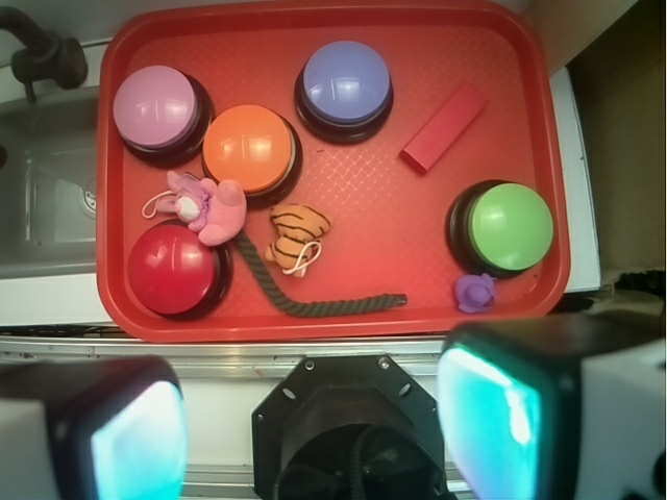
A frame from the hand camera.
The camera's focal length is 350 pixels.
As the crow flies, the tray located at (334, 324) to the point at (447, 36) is 29.4 cm.
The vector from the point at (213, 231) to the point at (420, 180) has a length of 18.7 cm.
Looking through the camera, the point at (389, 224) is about 30.7 cm away.
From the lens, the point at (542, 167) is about 30.2 cm away.
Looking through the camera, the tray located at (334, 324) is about 29.6 cm away.
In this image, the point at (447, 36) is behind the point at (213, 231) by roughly 4.2 cm.
